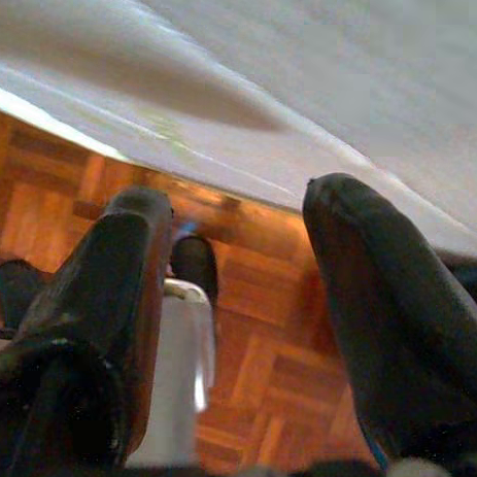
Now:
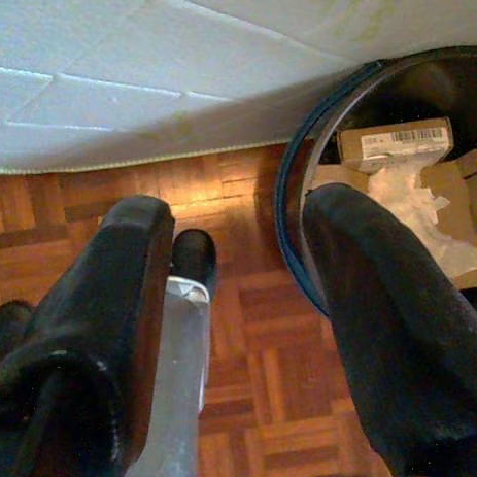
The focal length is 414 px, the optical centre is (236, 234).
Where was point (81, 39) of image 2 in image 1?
hidden
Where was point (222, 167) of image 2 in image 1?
hidden
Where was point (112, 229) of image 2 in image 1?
on the gripper
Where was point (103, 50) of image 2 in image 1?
hidden
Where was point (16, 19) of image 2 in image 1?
hidden
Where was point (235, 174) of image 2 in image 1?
hidden
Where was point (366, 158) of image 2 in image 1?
hidden
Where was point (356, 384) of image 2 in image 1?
on the gripper
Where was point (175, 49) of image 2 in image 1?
hidden
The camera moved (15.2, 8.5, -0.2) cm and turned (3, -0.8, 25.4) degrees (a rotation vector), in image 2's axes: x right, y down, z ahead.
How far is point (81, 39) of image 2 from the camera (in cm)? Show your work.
Match in image 1: hidden, so can't triangulate
Depth ≈ 23.0 cm
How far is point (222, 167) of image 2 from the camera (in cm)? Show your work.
Match in image 1: hidden, so can't triangulate
Depth ≈ 62.7 cm
